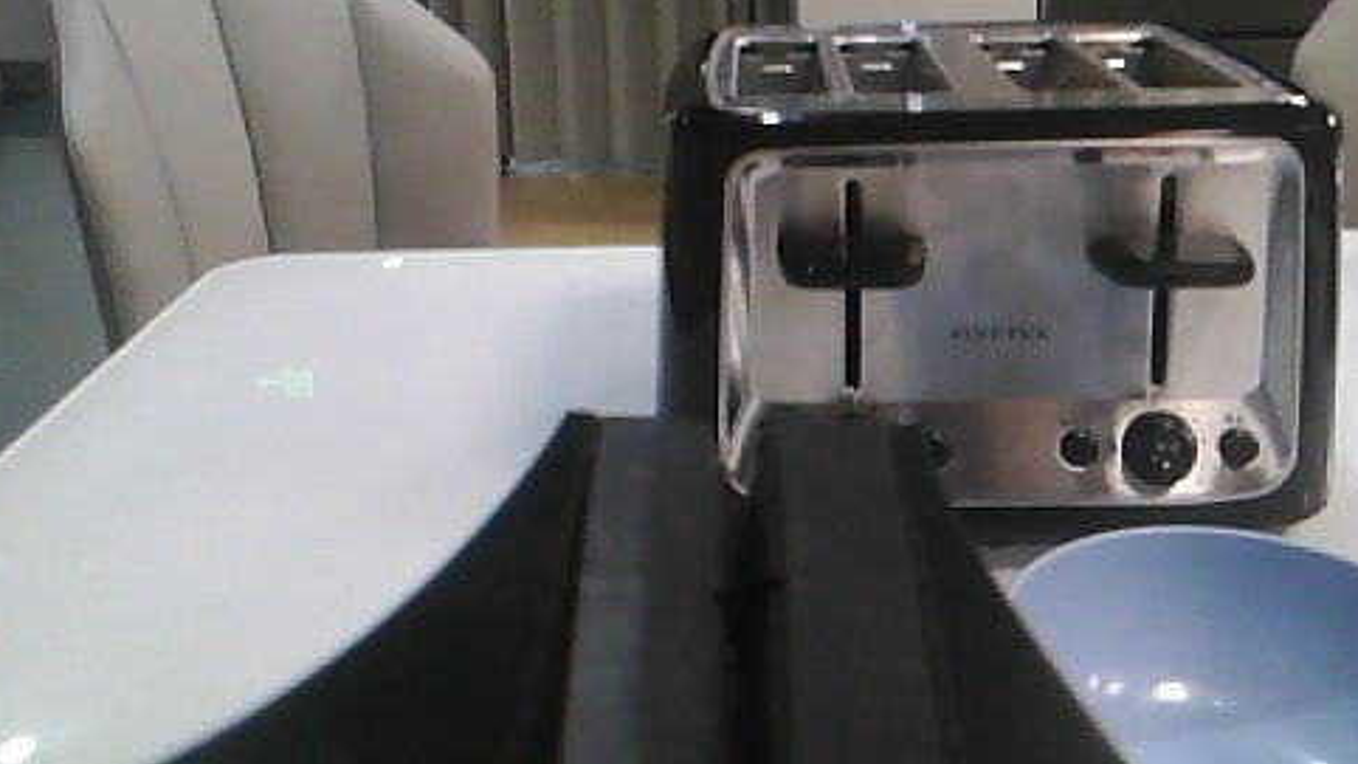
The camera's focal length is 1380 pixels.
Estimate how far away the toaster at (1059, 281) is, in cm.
50.8
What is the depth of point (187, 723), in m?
0.447
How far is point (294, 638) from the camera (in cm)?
49.3
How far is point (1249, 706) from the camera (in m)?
0.428
